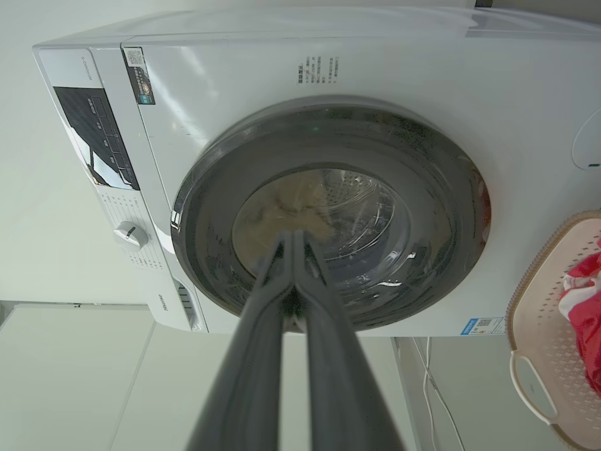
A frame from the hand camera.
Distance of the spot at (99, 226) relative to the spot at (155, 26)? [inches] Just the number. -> 41.5
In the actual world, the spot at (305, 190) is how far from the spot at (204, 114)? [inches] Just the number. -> 7.7
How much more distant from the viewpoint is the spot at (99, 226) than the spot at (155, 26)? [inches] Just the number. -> 31.6
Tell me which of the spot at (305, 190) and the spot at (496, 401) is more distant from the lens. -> spot at (496, 401)
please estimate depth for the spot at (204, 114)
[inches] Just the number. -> 15.1
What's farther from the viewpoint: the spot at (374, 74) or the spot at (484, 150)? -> spot at (484, 150)
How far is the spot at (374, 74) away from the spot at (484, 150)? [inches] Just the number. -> 7.5
